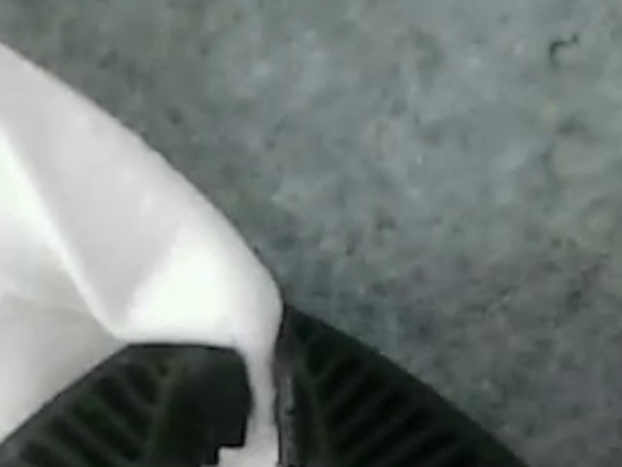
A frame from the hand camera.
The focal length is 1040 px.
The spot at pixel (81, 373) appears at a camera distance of 12.1 centimetres.
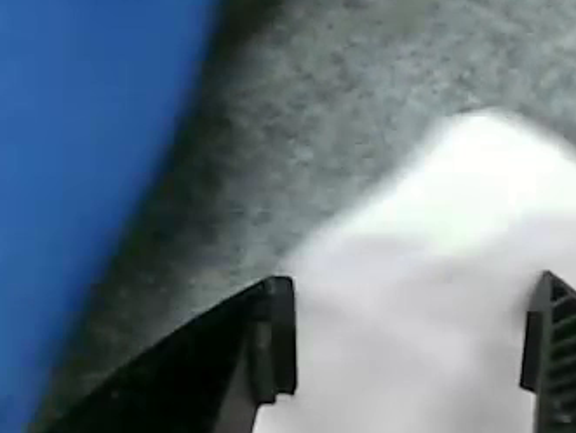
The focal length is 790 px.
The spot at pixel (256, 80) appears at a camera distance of 12.7 centimetres.
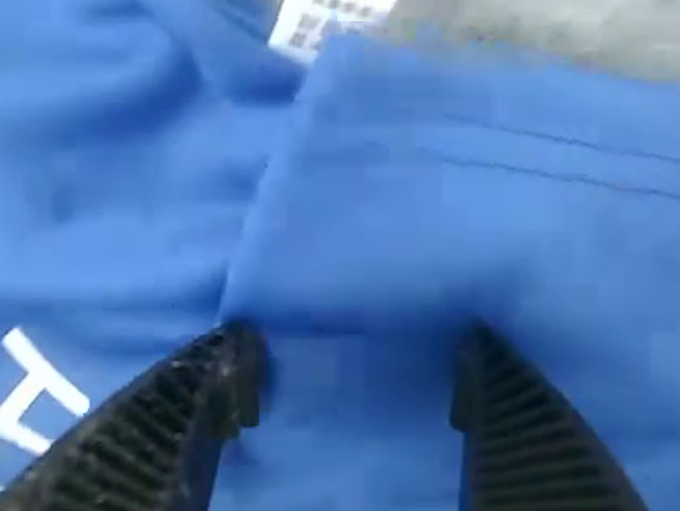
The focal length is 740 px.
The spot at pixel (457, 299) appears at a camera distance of 12.7 centimetres.
